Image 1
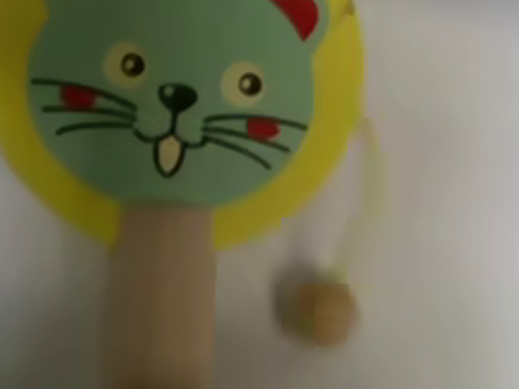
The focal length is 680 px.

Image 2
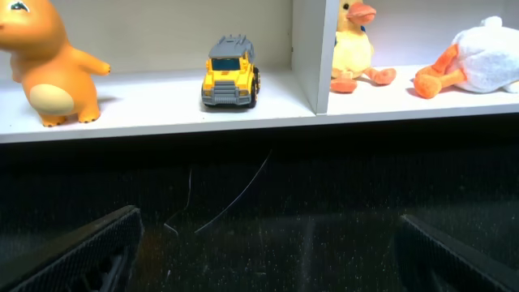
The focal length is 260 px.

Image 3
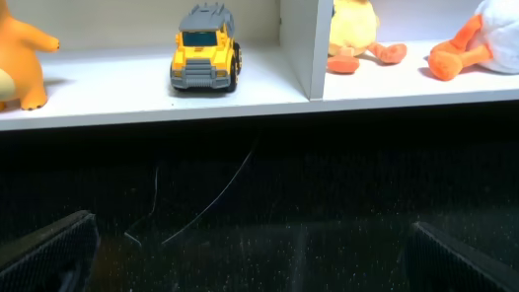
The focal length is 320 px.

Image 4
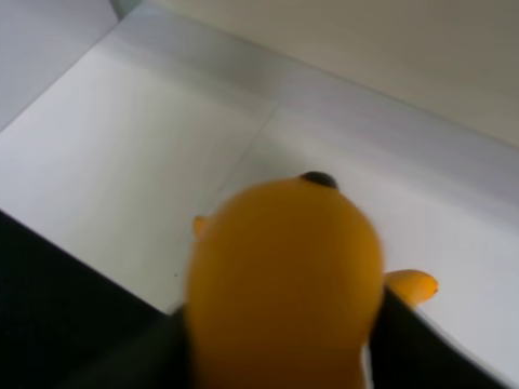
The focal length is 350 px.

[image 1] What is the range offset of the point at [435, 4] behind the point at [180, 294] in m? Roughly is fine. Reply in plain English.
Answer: About 0.08 m further away.
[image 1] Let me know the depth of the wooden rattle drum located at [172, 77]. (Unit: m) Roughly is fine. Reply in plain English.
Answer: It's about 0.10 m away.
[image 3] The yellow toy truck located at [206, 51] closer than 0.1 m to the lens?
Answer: Nope.
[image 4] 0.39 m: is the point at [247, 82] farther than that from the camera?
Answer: Nope.
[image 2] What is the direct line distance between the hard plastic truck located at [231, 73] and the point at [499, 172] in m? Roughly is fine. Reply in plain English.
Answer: roughly 0.37 m
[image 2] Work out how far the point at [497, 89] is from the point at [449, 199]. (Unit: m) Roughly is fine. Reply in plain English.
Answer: Best guess: 0.15 m.
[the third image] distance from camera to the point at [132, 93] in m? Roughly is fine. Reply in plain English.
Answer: I'd say 0.32 m.
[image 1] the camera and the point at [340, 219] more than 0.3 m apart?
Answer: Nope.
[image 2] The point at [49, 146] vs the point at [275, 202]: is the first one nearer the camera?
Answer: Nope.
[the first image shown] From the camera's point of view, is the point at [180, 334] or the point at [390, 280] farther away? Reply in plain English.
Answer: Looks like the point at [390, 280].
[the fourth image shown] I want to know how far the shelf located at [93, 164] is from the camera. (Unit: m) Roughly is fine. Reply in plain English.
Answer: Somewhere near 0.24 m.
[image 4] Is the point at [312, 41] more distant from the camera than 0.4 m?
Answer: Nope.
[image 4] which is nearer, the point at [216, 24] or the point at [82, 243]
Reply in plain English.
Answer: I'd say the point at [82, 243].
